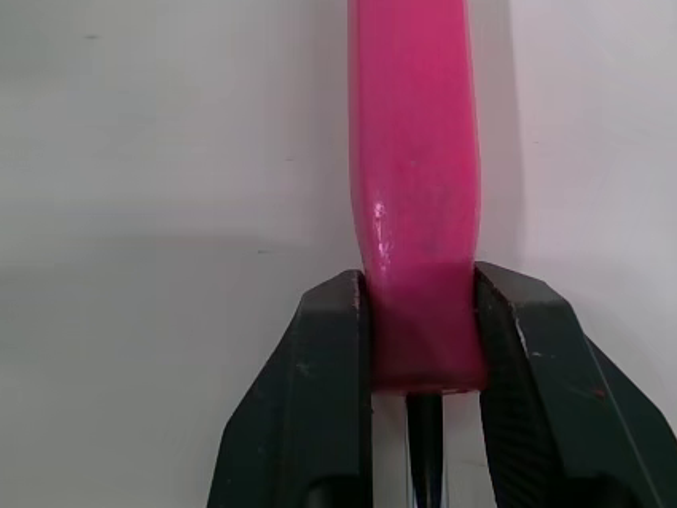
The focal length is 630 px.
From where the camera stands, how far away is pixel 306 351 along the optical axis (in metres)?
0.07

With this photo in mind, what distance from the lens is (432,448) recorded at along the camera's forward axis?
9.0 centimetres

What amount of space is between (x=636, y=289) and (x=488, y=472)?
0.04 meters

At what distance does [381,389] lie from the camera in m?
0.09

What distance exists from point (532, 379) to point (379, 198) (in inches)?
1.38

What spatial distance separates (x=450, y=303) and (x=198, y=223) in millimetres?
46

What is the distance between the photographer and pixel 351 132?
0.322 feet

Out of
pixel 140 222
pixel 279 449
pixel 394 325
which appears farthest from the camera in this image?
pixel 140 222

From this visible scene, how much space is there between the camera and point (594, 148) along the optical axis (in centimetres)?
10.6

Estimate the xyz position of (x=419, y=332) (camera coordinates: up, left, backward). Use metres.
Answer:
(-0.011, -0.011, -0.086)

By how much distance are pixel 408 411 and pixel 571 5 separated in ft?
0.26

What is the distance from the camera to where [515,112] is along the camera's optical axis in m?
0.11

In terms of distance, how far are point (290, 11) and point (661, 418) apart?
9.2 cm

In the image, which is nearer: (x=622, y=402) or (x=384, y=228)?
(x=622, y=402)

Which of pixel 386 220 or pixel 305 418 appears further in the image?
pixel 386 220

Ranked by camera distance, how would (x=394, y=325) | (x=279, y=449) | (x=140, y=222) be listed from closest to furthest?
(x=279, y=449) → (x=394, y=325) → (x=140, y=222)

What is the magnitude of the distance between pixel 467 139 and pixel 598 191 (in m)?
0.03

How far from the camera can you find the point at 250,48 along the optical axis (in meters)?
0.12

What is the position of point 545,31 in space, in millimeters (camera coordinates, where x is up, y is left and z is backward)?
(41, -38, -113)

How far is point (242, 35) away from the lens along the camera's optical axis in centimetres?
11.6

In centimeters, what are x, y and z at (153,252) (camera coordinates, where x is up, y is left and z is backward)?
(0.0, 3.1, -10.6)

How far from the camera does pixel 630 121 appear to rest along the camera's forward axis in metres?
0.11

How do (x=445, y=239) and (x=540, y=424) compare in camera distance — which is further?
(x=445, y=239)
